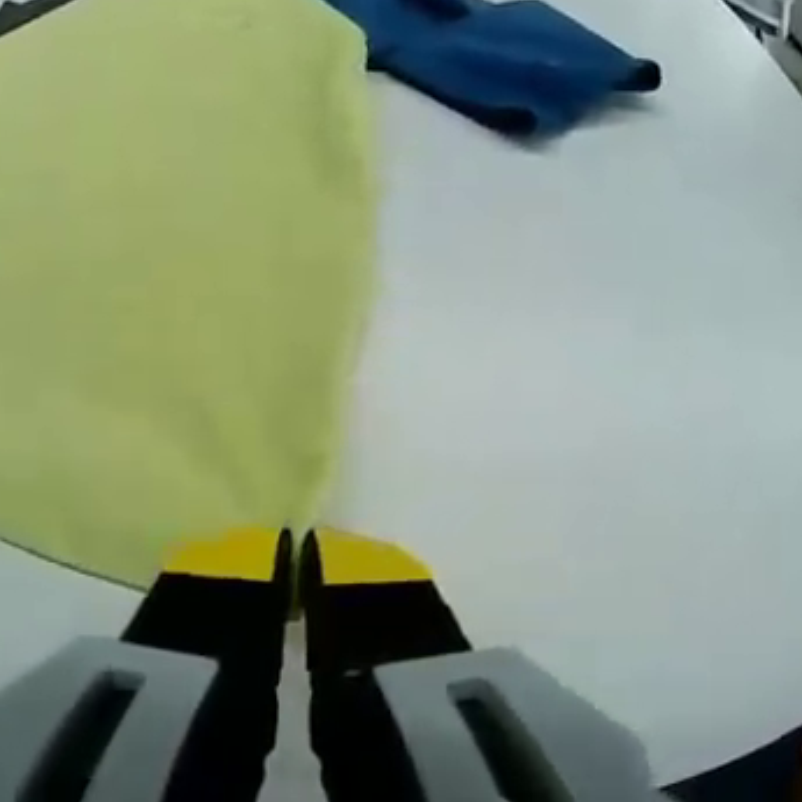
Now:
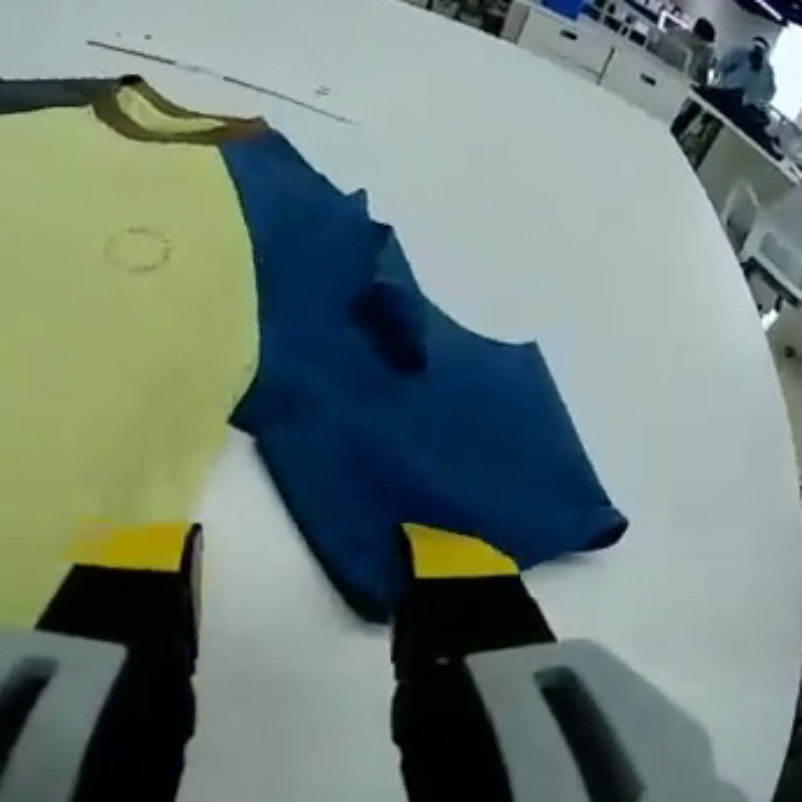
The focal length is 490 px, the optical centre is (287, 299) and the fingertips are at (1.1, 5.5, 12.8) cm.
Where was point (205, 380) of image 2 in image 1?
[334, 57]
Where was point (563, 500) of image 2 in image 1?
[599, 56]
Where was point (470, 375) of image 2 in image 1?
[501, 14]
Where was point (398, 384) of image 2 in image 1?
[456, 23]
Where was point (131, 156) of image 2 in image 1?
out of view
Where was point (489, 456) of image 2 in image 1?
[538, 42]
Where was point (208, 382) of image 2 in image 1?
[337, 57]
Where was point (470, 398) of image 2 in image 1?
[508, 21]
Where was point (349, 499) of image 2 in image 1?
[467, 80]
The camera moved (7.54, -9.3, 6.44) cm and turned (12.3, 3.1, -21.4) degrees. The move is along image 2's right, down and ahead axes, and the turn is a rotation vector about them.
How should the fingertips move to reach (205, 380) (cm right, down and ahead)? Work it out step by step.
Same point in image 1: (334, 57)
Lens distortion: too large to triangulate
Depth by eye ≈ 17.8 cm
Right of the camera = (x - centre x) · depth / focal length = (205 - 287) · 17.8 / 490 = -3.0 cm
Down from the camera = (y - centre y) · depth / focal length = (380 - 299) · 17.8 / 490 = 2.9 cm
From the fingertips = (right, down, depth) - fingertips = (-3.0, 2.9, 17.8) - (1.1, 5.5, 12.8) = (-4.1, -2.6, 5.0) cm
Would the fingertips close on that exact spot? no
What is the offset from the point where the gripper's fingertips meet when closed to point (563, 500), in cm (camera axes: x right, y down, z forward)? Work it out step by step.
Same point in image 1: (599, 56)
Lens distortion: too large to triangulate
Depth by eye ≈ 15.5 cm
Right of the camera ≈ 10.6 cm
Down from the camera ≈ 7.7 cm
From the fingertips = (right, down, depth) - fingertips = (10.6, 7.7, 15.5) - (1.1, 5.5, 12.8) = (9.5, 2.2, 2.7) cm
Would the fingertips close on that exact spot? no
